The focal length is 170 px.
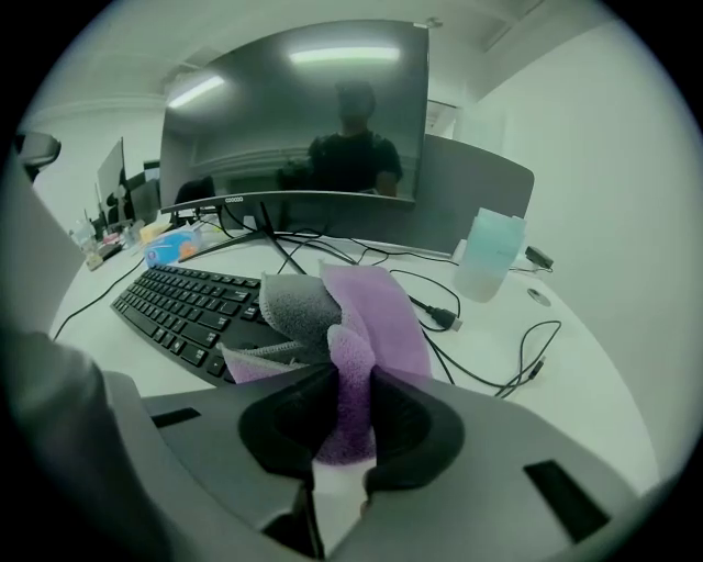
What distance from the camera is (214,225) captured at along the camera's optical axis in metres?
0.434

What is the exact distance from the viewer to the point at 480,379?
135 millimetres

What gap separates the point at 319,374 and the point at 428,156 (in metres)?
0.396

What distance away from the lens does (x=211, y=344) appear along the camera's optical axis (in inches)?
4.82

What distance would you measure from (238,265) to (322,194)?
0.202 metres

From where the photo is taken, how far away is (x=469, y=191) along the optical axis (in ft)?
0.956

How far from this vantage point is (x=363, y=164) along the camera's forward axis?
0.722 ft

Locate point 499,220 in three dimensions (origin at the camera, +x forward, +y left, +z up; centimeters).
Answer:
(18.8, -20.3, 9.1)

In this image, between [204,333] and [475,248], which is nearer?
[204,333]

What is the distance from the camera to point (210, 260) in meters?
0.287

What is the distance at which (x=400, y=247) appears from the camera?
0.397 meters

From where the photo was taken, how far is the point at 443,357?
0.159 metres

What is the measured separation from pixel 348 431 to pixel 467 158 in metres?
0.453

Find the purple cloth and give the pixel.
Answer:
(374, 313)

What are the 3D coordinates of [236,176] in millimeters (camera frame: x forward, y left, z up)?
(236, 219, 196)

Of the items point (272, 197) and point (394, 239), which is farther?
point (394, 239)

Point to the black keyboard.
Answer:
(188, 313)

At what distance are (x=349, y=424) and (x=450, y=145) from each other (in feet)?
1.456

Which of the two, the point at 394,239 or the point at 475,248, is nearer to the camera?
the point at 475,248
